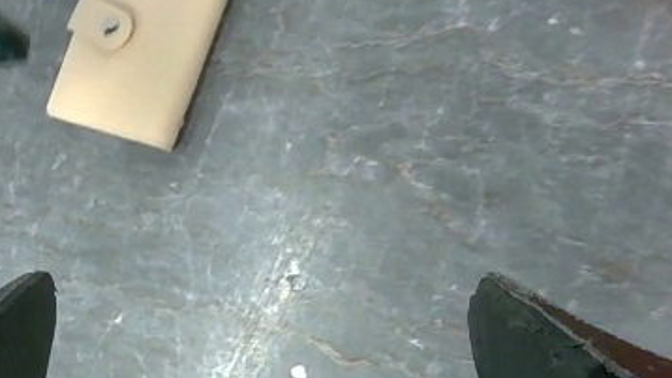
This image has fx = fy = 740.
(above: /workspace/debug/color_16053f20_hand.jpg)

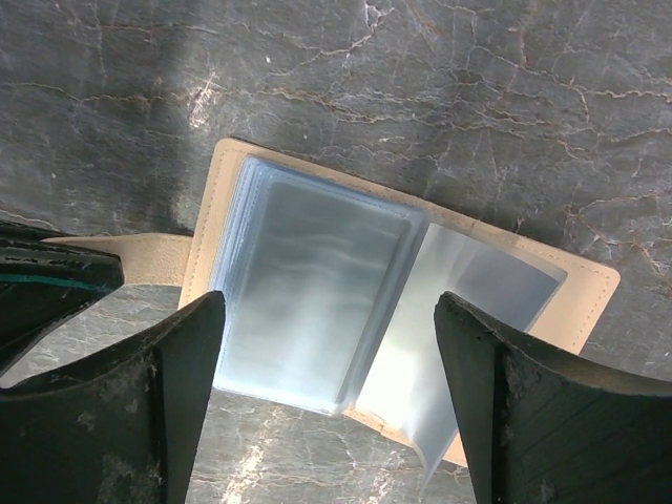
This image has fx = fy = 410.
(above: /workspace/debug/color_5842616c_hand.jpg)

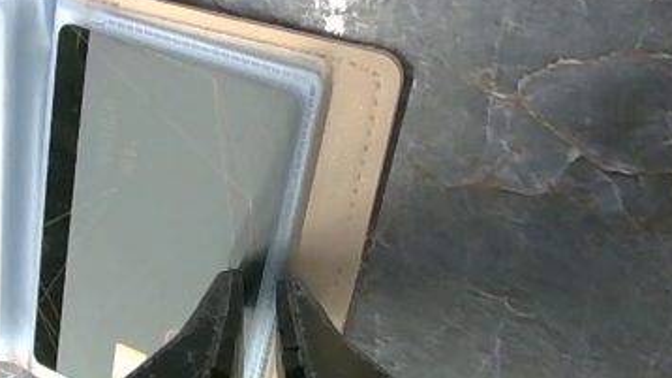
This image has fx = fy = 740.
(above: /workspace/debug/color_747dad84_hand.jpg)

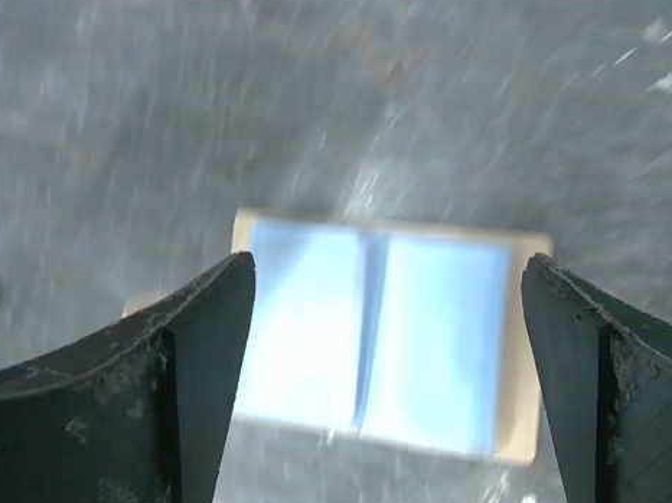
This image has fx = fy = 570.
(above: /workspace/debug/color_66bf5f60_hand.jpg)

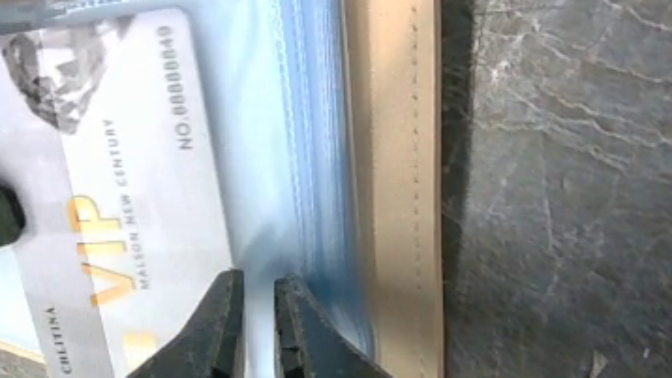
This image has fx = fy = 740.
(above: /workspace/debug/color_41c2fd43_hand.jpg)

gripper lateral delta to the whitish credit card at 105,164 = Left: 3.4 centimeters.
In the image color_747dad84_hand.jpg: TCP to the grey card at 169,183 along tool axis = 2.3 centimeters.
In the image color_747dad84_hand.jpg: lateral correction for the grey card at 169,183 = Left: 1.9 centimeters.
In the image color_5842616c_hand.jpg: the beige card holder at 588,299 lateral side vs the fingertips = Right.
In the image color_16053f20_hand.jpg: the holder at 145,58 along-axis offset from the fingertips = 20.8 centimeters.
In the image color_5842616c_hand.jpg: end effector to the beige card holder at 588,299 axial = 1.6 centimeters.
